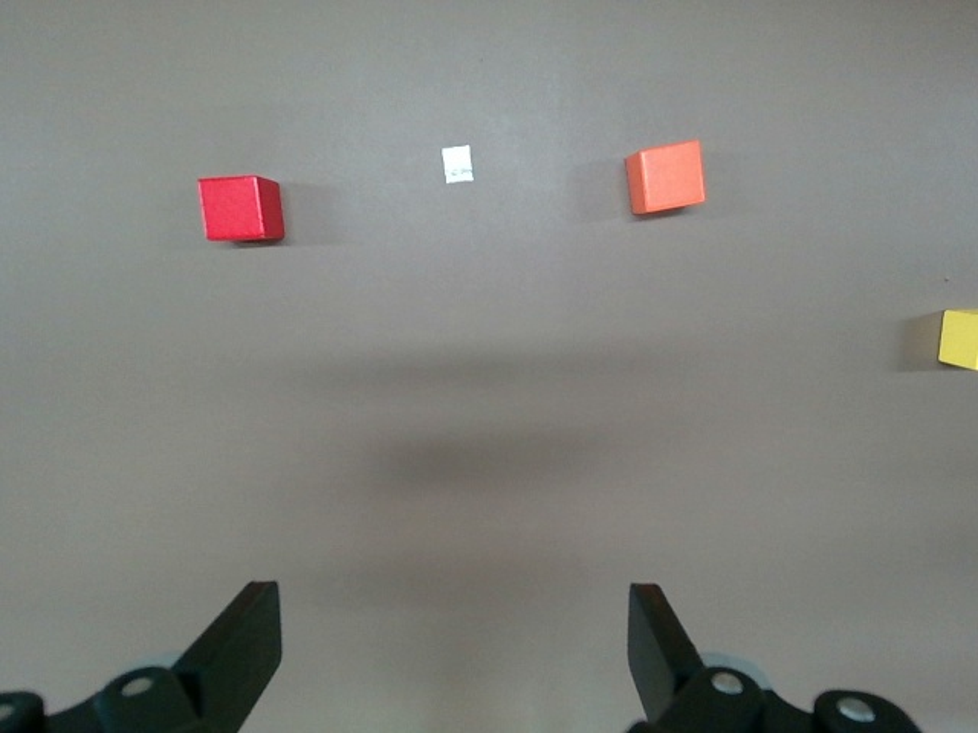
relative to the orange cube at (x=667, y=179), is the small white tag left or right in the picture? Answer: left
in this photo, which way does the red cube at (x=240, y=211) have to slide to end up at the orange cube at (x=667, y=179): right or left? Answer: right
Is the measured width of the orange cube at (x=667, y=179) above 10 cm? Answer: Nope.
